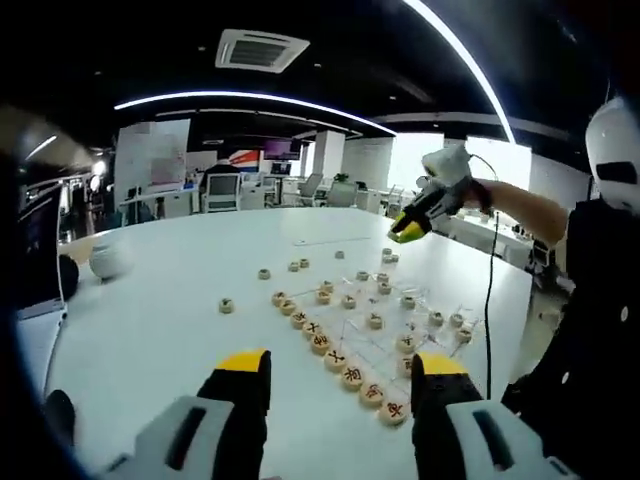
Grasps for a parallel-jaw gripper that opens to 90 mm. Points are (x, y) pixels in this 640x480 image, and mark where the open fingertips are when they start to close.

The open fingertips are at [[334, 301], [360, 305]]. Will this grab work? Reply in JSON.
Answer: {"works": true}

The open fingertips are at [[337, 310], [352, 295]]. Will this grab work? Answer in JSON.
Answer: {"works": true}

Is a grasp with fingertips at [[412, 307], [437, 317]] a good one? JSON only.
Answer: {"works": false, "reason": "finger_hits_object"}

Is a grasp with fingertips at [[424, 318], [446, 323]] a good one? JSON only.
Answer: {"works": true}

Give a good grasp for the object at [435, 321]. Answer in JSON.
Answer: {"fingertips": [[423, 315], [448, 325]]}

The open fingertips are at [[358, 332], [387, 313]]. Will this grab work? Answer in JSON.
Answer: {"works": true}

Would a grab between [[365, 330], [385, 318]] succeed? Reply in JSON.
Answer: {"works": true}

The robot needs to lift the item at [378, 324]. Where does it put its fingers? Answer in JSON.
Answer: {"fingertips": [[358, 318], [388, 326]]}

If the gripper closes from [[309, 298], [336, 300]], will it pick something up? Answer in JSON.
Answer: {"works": true}

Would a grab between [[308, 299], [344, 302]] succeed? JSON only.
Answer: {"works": false, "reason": "blocked"}

